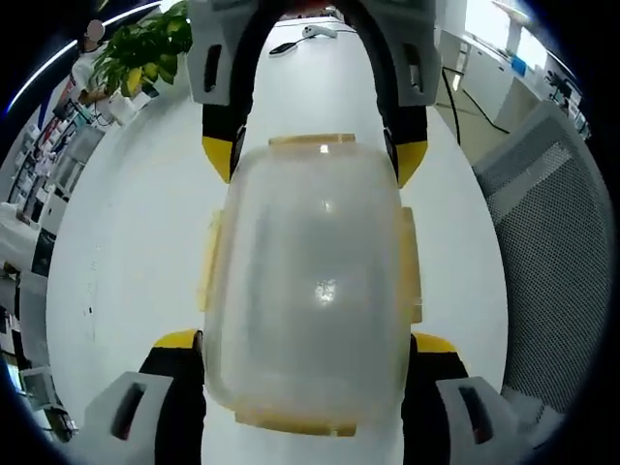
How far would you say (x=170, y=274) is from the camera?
0.613 feet

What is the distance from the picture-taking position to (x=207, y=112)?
0.272ft

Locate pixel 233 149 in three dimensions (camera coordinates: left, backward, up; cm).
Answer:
(4.3, -10.6, 5.2)

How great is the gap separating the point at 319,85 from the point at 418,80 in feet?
0.971

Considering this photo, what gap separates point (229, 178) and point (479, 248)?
0.238 metres

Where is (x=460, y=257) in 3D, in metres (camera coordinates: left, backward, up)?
(-0.148, -0.158, -0.017)

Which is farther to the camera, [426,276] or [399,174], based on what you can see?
[426,276]

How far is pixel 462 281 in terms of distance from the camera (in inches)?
5.90

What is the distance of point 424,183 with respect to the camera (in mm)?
190

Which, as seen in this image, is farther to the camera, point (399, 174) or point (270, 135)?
point (270, 135)

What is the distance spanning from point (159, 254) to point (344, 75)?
425 millimetres

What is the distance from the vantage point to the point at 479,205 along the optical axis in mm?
174

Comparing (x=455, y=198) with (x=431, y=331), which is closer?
(x=431, y=331)

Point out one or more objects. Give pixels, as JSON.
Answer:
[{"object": "white table", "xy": [126, 242]}, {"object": "clear plastic container", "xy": [316, 281]}, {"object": "grey mesh chair", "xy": [561, 252]}, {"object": "potted plant", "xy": [139, 53]}]

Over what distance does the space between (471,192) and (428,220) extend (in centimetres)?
8.4

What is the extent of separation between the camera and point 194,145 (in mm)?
262

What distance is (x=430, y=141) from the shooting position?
0.212 m

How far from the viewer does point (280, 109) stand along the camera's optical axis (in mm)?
262
